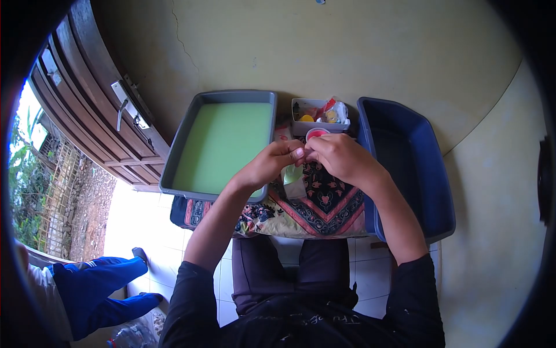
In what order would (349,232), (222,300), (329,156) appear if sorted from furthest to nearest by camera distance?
(222,300) > (349,232) > (329,156)

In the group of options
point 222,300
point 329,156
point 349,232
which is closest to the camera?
point 329,156

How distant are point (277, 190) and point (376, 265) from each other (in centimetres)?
112.9

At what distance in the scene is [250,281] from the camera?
0.520 metres

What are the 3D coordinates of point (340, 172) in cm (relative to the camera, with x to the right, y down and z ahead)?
(8.9, -1.2, 25.6)

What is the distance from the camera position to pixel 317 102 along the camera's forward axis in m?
0.603

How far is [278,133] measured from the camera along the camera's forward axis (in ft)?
1.988

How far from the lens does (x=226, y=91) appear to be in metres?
0.549

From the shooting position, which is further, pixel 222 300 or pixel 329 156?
pixel 222 300

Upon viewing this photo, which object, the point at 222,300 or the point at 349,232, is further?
the point at 222,300

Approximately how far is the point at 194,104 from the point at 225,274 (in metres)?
0.986

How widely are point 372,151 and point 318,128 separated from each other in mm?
182

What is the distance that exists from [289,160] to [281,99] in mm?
408

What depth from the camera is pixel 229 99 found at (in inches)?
22.00

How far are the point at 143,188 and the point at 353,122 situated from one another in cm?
151.4

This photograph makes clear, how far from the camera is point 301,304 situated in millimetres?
354

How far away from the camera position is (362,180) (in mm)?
251

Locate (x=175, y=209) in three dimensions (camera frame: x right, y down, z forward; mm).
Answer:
(-343, 91, 501)

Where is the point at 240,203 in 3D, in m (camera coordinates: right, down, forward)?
(-0.074, 0.041, 0.318)

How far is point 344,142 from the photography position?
0.244 metres

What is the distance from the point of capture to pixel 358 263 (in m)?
1.073

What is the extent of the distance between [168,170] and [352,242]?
1168 millimetres
